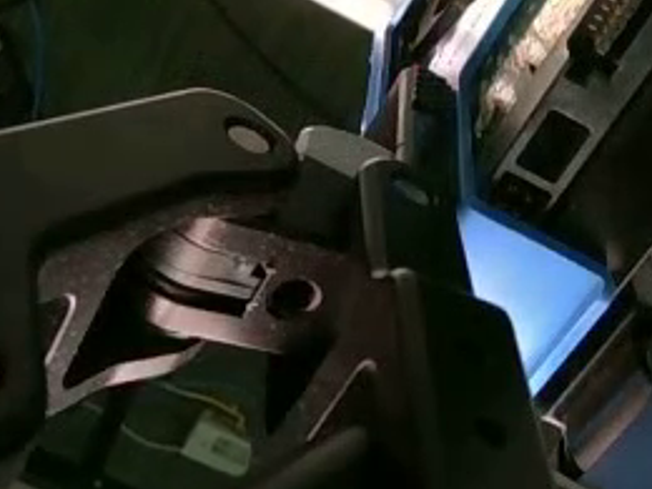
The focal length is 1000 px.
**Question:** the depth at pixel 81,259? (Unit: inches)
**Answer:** Measured from the camera, pixel 81,259 is 3.6 in away.

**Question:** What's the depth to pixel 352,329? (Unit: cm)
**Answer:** The range from the camera to pixel 352,329 is 10.1 cm.

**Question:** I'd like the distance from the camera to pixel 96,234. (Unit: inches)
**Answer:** The z-distance from the camera to pixel 96,234 is 3.6 in.

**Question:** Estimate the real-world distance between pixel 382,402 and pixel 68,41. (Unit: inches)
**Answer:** The real-world distance between pixel 382,402 and pixel 68,41 is approximately 53.7 in.

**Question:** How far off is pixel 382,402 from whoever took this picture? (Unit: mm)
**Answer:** In camera coordinates, pixel 382,402 has a depth of 87 mm.

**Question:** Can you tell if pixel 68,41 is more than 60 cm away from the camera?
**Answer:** yes

